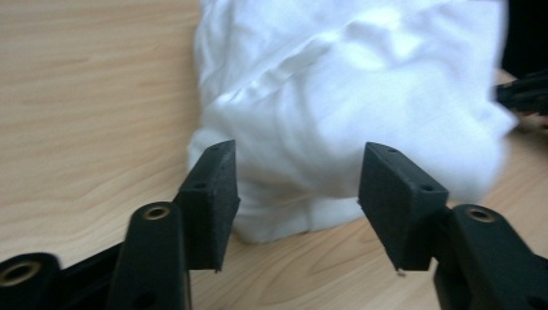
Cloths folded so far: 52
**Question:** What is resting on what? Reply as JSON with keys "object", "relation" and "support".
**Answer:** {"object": "white cloth", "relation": "on", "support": "wood-grain surface"}

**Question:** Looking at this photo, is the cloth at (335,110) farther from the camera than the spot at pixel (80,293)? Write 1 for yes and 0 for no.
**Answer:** 1

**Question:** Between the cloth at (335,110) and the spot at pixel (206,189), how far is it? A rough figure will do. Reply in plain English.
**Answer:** 7 centimetres or so.

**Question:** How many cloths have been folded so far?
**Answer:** So far, 52 cloths have been folded.

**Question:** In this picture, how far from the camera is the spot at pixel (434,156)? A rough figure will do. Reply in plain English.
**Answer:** 12 centimetres or so.

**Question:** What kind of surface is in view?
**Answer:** It is a light surface with a wood-grain look.

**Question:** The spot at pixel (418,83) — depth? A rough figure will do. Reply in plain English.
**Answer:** Somewhere near 13 centimetres.

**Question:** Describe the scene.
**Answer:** A rumpled white cloth lies on a light wood-grain surface. Two black gripper fingers reach in from the bottom of the view, one on each side. Something dark is partly visible at the right edge.

